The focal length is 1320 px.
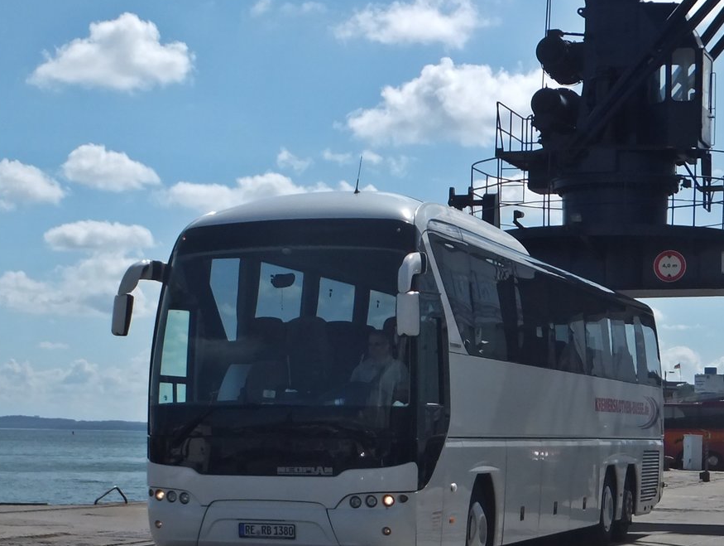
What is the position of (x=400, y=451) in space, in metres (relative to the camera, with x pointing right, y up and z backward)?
(0.34, -1.57, -11.59)

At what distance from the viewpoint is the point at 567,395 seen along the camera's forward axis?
1674 centimetres

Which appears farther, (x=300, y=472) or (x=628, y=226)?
(x=628, y=226)

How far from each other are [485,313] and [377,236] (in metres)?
2.14

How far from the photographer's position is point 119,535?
61.0 ft

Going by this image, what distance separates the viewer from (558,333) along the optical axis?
1647 centimetres

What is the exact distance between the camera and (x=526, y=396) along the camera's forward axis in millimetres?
15051

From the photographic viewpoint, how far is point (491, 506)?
13.8 m

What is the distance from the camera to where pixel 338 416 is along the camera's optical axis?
37.8 feet

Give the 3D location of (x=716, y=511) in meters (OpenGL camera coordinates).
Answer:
(7.37, -4.96, -27.19)

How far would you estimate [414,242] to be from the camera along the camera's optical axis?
12.2 metres

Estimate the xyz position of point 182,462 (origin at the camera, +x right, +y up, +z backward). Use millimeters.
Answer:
(-1628, -1718, -11962)

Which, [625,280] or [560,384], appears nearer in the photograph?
[560,384]

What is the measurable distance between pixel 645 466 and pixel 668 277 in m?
3.69

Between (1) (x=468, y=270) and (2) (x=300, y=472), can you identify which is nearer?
(2) (x=300, y=472)

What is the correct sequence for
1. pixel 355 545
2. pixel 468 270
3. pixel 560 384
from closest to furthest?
pixel 355 545
pixel 468 270
pixel 560 384

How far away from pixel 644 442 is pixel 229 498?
10.9 m

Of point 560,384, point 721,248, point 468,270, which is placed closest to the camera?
point 468,270

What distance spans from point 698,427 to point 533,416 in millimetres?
51702

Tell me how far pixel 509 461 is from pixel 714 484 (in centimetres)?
3030

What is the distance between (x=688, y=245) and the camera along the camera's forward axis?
2289cm

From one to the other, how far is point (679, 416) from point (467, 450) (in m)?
54.3

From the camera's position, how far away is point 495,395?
1396 cm
